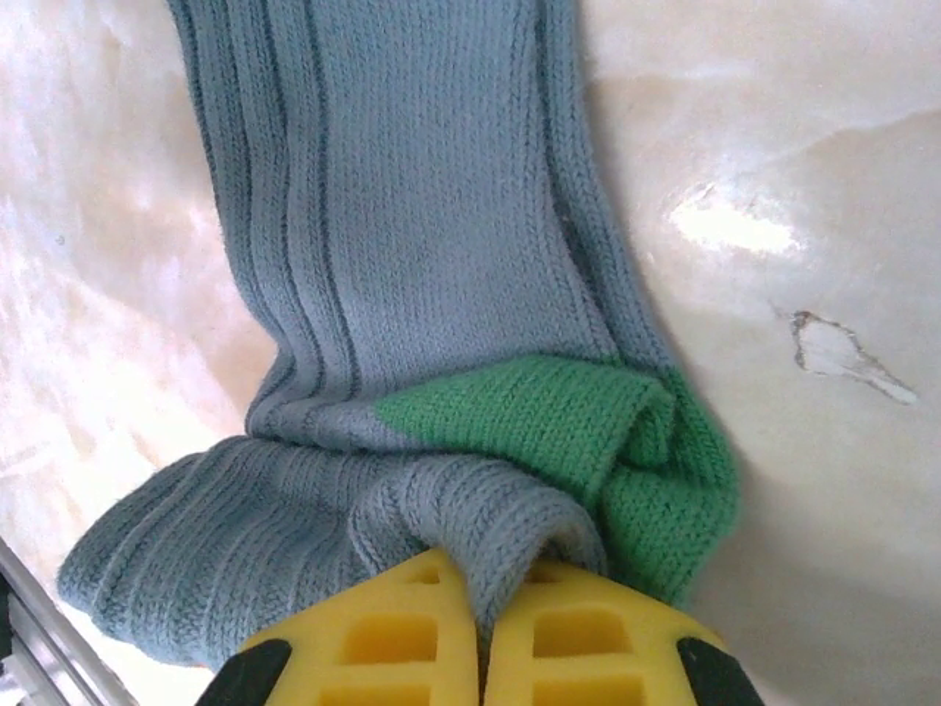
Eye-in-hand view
Give the fingertip-relative position of the sock seen at [427, 205], gripper frame. No need to be exact.
Answer: 8 millimetres to the left; 54 millimetres up; 29 millimetres forward
